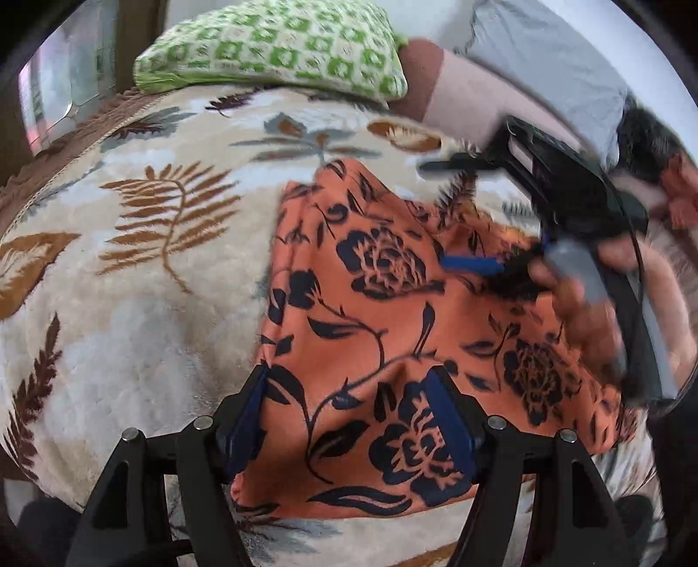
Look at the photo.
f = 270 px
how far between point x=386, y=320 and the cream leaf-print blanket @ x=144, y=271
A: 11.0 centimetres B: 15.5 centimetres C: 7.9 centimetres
B

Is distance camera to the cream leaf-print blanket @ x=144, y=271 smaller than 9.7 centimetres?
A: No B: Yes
A

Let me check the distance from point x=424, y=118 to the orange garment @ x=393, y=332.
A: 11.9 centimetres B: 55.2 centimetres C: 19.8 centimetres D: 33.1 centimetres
B

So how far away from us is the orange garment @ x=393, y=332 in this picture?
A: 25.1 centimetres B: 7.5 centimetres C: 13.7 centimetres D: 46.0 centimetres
C

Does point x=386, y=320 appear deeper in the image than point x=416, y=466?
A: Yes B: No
A

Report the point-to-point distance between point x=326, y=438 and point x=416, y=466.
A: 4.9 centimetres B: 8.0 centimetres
A

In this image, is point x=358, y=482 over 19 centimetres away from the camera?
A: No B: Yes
A

